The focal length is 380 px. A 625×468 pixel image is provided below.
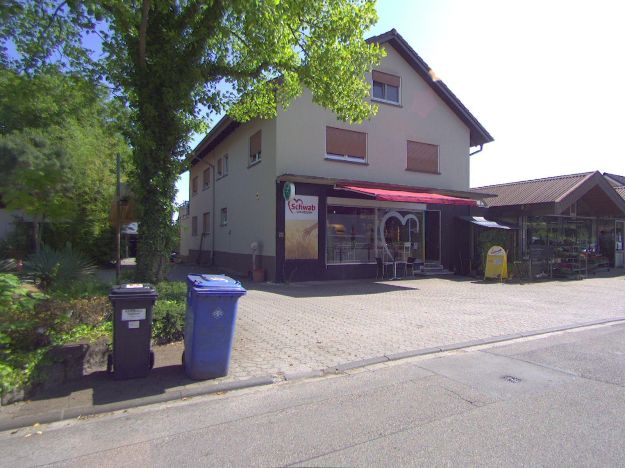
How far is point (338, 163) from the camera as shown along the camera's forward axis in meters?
15.0

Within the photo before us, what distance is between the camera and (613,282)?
14517 mm

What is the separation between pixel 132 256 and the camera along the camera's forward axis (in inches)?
279

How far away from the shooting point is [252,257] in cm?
1481

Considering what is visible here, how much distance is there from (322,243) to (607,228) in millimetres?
21464

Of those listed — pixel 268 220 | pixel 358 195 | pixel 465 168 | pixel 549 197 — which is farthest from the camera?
pixel 465 168

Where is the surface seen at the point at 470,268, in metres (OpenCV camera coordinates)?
(7.47, 1.58, 18.19)

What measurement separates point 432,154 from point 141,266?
46.0 feet

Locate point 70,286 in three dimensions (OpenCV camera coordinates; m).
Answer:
(-3.96, 0.82, 6.29)

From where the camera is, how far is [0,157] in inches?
606

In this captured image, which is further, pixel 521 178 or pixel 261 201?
pixel 521 178

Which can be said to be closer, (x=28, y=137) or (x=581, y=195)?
(x=28, y=137)

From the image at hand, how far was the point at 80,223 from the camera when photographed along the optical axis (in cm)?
1739

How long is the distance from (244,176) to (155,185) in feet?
31.7

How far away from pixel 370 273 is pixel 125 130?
1104 cm

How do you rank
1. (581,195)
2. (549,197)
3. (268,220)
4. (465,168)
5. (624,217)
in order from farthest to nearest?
(624,217) → (581,195) → (465,168) → (549,197) → (268,220)

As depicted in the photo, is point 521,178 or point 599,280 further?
point 521,178

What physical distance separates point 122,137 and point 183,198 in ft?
78.5

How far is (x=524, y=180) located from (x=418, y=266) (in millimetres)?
8397

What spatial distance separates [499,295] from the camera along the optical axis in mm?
11216

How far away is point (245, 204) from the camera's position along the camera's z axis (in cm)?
1636

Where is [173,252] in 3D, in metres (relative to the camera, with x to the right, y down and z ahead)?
(-12.69, 1.65, 35.06)

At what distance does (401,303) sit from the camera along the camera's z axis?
377 inches
